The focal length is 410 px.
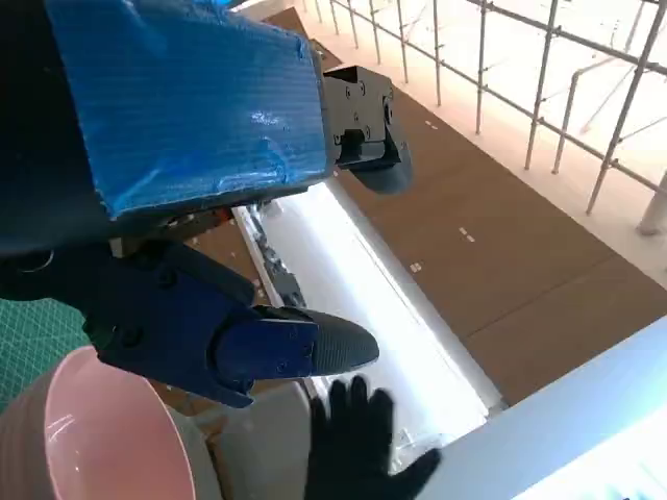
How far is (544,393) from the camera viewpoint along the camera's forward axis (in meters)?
0.912

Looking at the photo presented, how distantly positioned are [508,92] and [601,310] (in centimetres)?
197.4

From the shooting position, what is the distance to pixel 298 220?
114.19 inches

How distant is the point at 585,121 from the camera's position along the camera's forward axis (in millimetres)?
2622

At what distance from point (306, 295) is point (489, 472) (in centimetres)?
168.4

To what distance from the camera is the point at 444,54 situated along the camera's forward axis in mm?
3494

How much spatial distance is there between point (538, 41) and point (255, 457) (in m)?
2.993

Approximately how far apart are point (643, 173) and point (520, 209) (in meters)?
0.869

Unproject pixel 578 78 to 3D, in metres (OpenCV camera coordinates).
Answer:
(1.526, -1.077, 2.503)

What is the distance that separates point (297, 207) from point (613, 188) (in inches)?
81.26

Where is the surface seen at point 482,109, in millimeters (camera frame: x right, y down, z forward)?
(1190, -1135, 3231)

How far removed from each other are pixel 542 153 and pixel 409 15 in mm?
1880

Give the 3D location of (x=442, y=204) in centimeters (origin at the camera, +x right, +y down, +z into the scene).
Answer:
(63.8, -27.8, 236.9)

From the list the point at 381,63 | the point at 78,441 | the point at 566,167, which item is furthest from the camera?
the point at 381,63

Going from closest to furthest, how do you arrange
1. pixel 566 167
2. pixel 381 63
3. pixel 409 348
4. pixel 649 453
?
pixel 649 453 < pixel 409 348 < pixel 566 167 < pixel 381 63

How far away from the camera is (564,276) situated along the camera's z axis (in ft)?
6.227

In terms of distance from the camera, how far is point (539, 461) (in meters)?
0.833

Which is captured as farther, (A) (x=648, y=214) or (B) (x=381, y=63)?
(B) (x=381, y=63)

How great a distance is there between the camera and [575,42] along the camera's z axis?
249.7cm

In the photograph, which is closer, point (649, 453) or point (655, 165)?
point (649, 453)

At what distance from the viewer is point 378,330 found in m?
2.132

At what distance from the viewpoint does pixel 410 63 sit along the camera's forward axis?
3.785 meters
